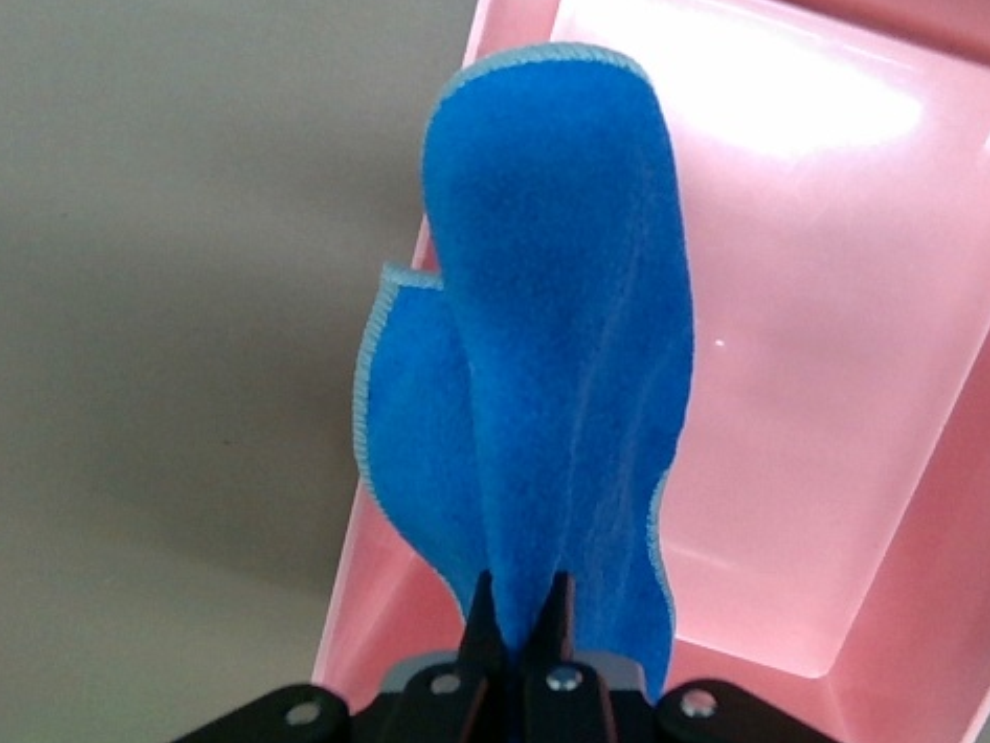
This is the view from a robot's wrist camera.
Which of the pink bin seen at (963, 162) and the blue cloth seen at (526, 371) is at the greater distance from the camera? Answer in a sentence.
Between the pink bin seen at (963, 162) and the blue cloth seen at (526, 371), the object deeper in the scene is the pink bin.
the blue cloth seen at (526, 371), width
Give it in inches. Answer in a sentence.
The real width of the blue cloth seen at (526, 371) is roughly 3.3 inches.
